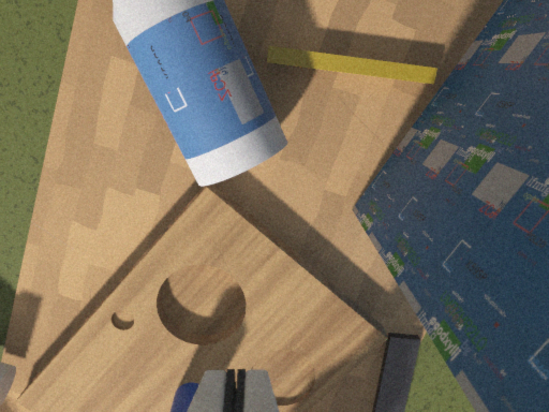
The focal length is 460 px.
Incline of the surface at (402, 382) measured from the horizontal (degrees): 0
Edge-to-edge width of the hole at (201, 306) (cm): 5.3
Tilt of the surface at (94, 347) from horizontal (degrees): 0
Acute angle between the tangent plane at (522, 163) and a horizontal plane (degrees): 90
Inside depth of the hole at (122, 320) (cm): 0.3
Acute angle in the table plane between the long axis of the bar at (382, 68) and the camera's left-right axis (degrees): 7
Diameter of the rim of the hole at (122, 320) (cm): 1.4
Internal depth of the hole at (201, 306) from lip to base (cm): 1.1
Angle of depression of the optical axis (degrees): 73
